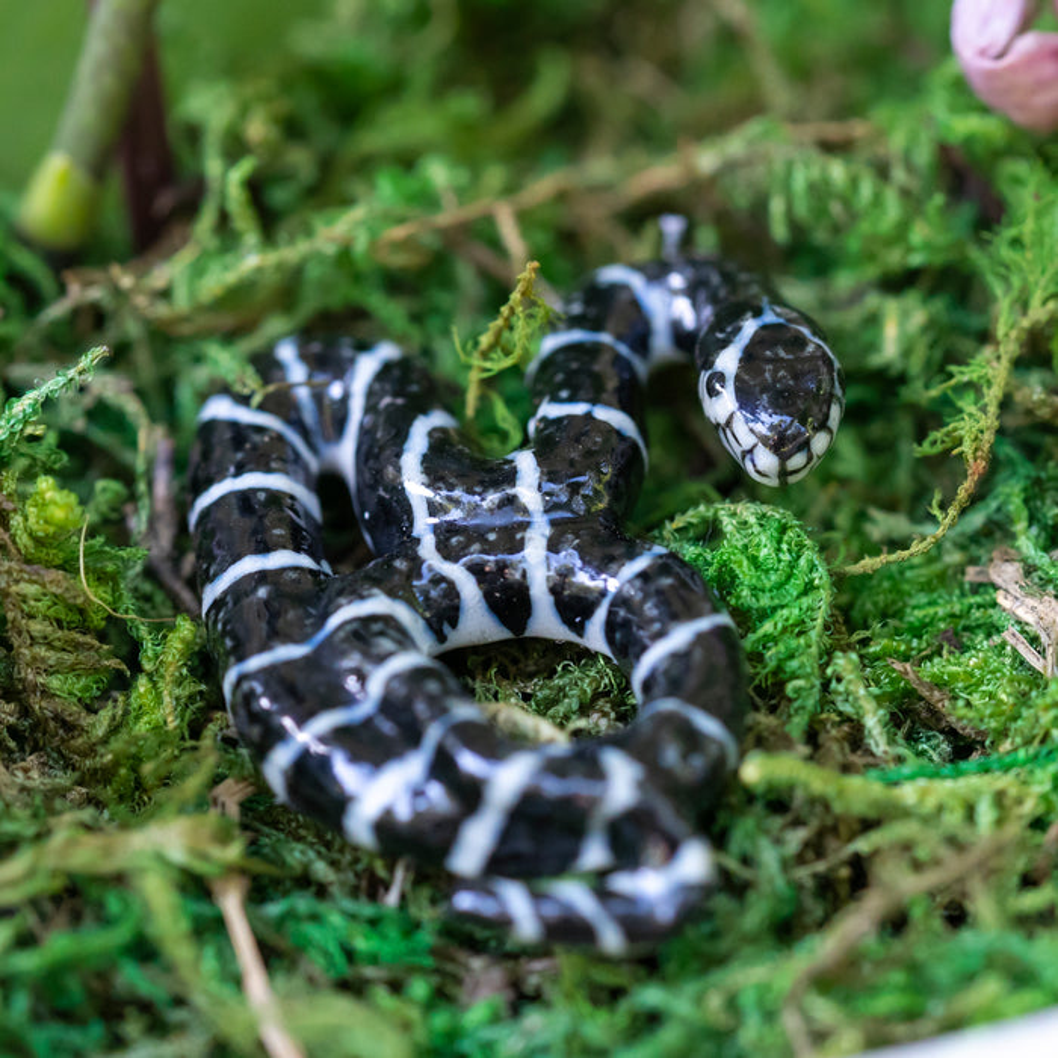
If you measured from the camera, would the surface at [906, 689] or the surface at [292, 287] be closer?
The surface at [906, 689]
Distance from camera to the porcelain snake figurine located at [491, 585]: does it exceed 0.07 meters? Reply YES or NO.
YES
How far is the surface at [413, 407] from where the picture was taken? Report lengths in meters.
0.130 meters
the camera and the surface at [50, 272] more than 0.12 meters apart? Reply YES or NO.
YES
What distance separates the surface at [413, 407] from the porcelain snake figurine located at [491, 585]? Report lengths in meters.
0.019 meters
